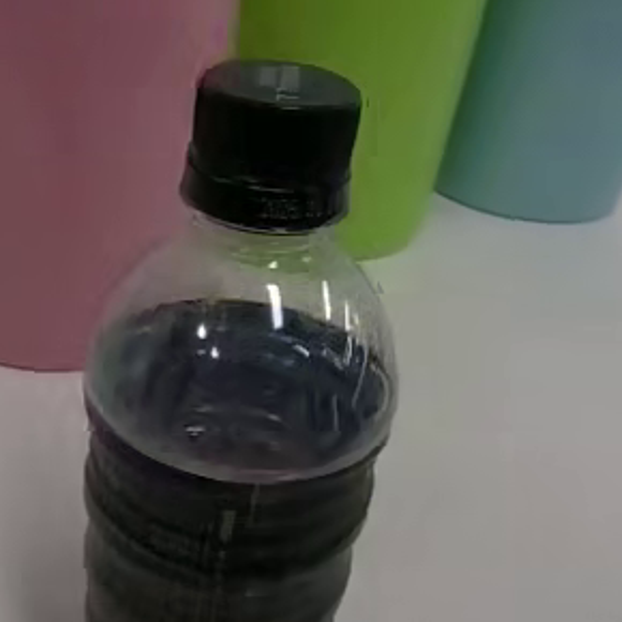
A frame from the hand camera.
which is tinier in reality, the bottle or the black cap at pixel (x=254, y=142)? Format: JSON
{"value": "black cap"}
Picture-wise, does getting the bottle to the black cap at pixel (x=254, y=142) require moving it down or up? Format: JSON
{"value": "up"}
